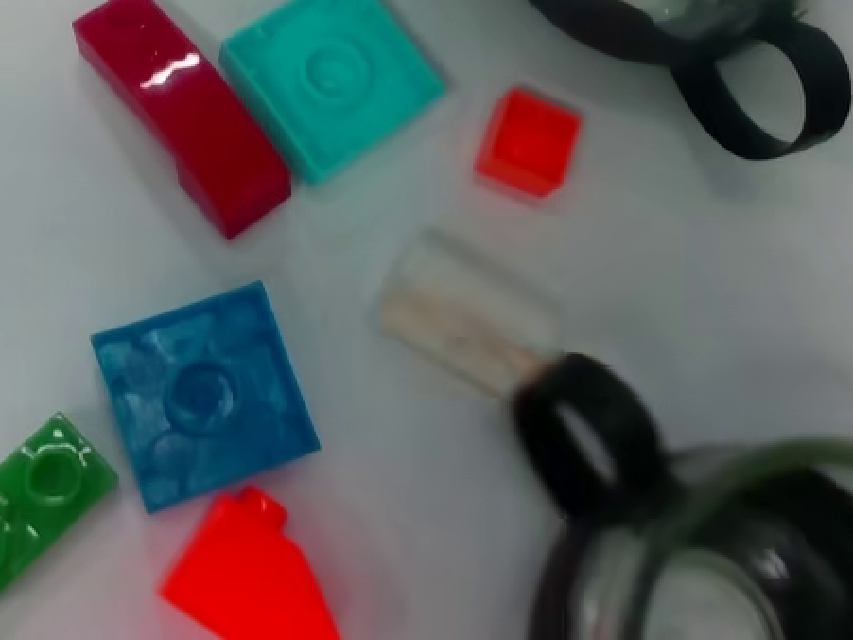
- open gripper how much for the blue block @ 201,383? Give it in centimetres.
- roughly 3.1 cm
